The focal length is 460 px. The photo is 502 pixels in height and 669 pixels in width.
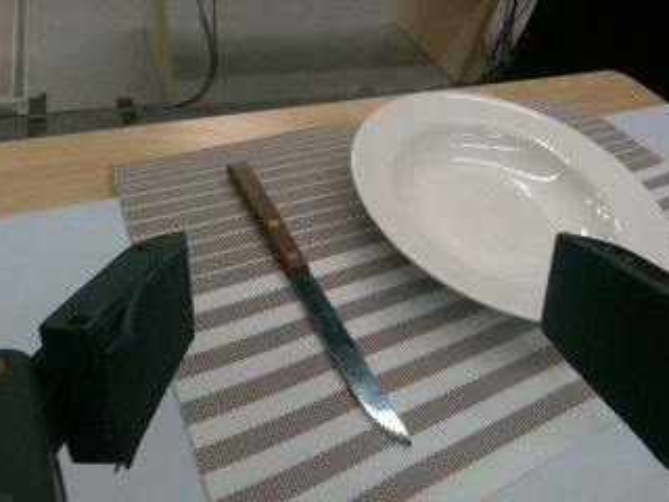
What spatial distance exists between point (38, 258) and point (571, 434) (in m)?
0.298

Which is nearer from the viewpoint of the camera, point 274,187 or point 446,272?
point 446,272

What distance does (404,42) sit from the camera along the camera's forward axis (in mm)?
2106

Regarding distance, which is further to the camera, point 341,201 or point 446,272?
point 341,201

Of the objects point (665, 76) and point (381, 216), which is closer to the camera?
point (381, 216)

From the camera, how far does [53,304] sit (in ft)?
0.750

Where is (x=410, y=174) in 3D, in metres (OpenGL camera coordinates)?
(0.053, 0.054, -0.322)

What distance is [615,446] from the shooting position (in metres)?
0.233

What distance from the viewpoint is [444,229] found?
0.304m

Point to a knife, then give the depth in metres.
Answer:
(312, 304), 0.251 metres

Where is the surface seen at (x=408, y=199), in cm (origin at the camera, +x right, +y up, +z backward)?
(4.9, 3.4, -30.6)

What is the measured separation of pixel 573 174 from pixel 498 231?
84 millimetres

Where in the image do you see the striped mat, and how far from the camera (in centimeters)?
[465, 385], 24.0 centimeters

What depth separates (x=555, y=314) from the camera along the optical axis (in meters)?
0.097

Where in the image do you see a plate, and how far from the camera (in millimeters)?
(509,193), 340 millimeters

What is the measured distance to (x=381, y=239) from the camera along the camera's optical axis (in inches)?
11.74

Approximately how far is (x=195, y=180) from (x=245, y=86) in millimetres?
1489

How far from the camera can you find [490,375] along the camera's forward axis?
0.246m

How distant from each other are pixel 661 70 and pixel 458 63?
3.188 feet

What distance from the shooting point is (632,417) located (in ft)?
0.257
